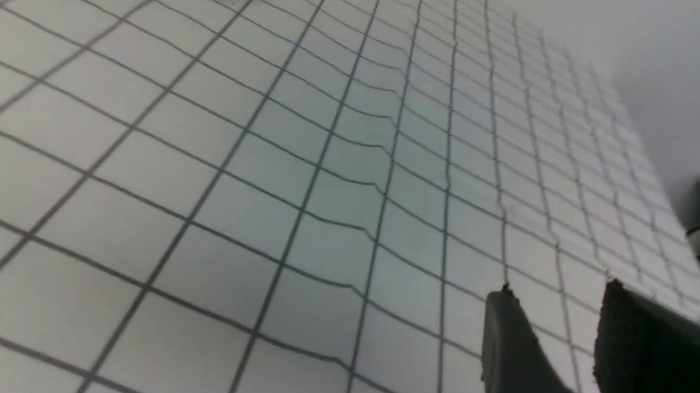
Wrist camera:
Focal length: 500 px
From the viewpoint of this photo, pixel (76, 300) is 19.2 centimeters away.
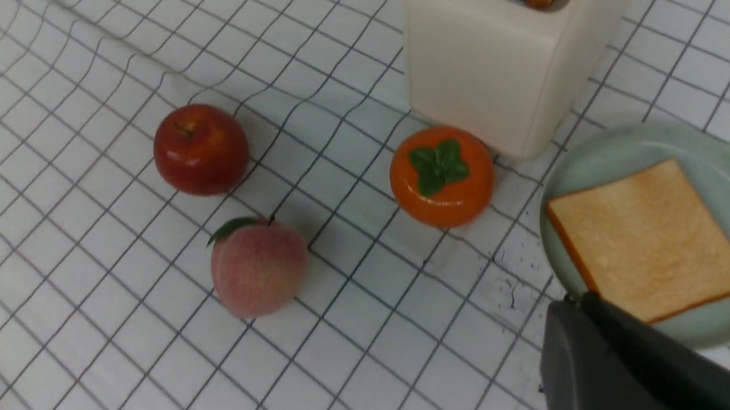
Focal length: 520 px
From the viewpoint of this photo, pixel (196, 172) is 44.8 centimeters away.
